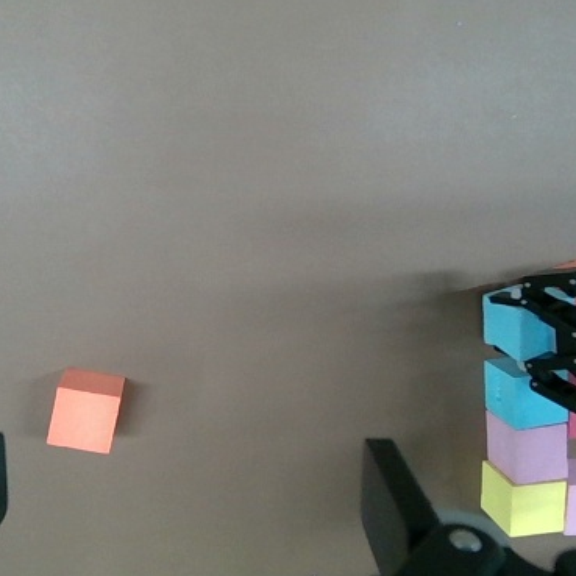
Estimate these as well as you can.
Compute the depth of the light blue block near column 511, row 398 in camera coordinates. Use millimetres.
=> 643
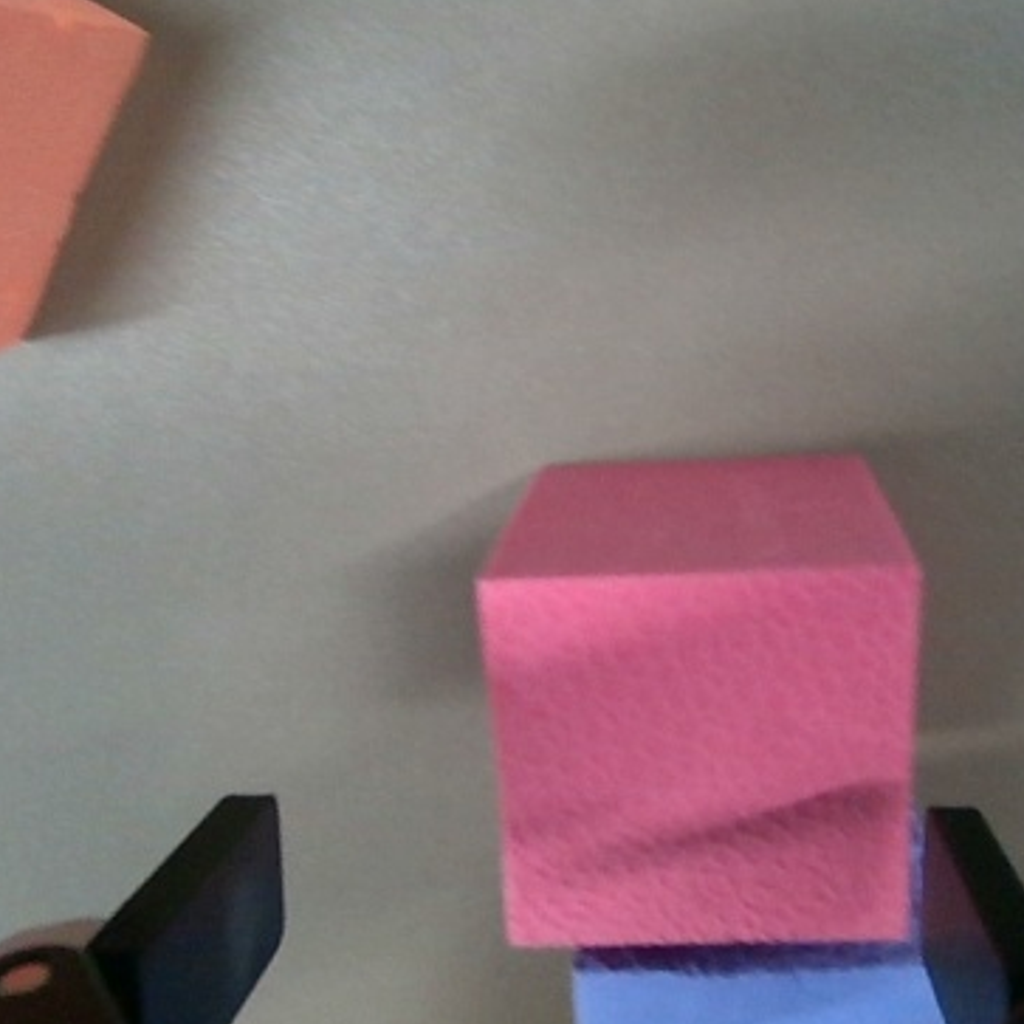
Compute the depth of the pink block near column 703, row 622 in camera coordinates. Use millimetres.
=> 151
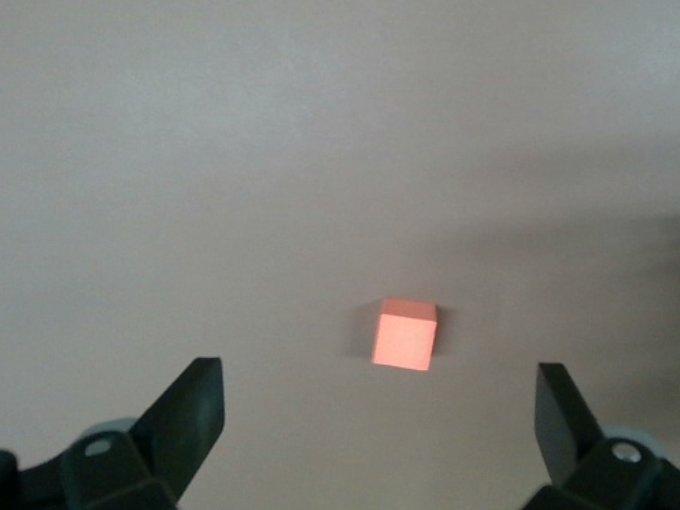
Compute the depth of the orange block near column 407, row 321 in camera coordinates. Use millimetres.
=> 595
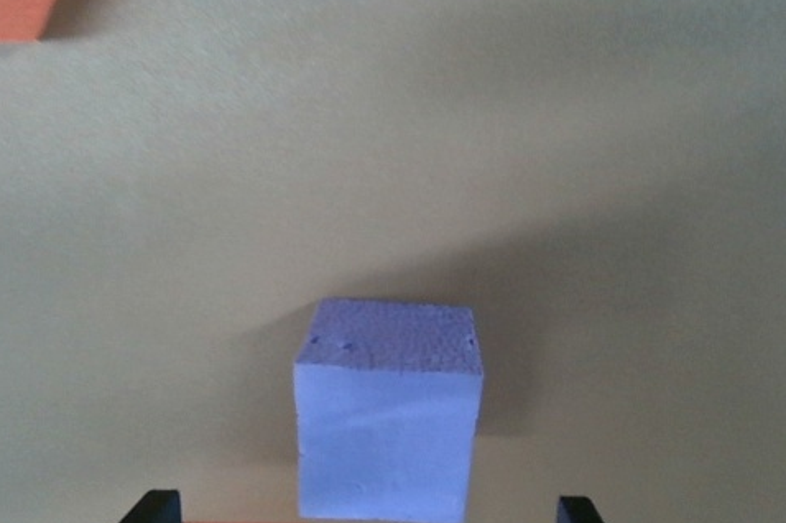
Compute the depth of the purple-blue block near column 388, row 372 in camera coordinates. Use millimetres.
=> 205
